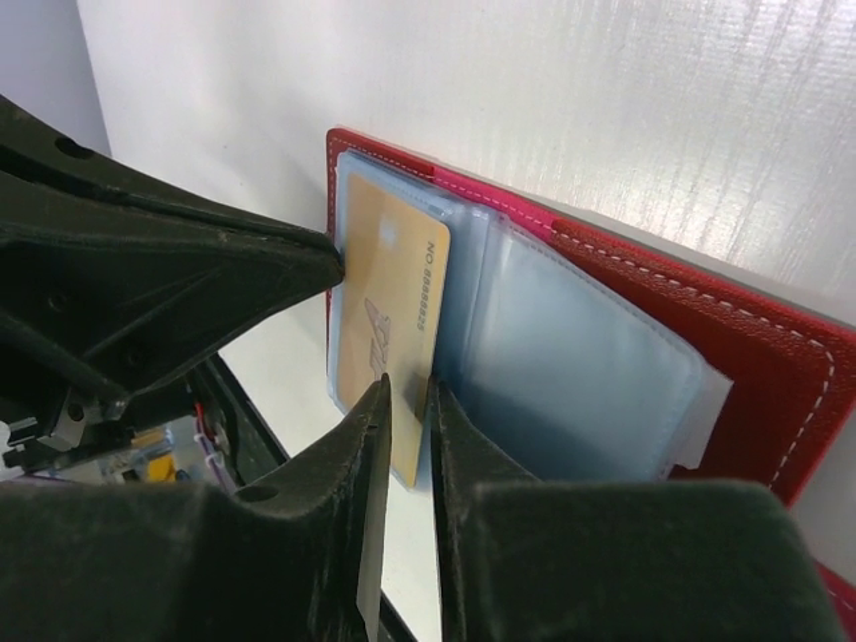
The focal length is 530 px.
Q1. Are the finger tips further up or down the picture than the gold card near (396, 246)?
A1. down

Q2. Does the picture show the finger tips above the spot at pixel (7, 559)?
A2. yes

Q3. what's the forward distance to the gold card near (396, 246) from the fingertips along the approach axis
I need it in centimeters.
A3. 2.9

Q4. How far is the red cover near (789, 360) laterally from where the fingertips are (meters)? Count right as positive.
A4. 0.063

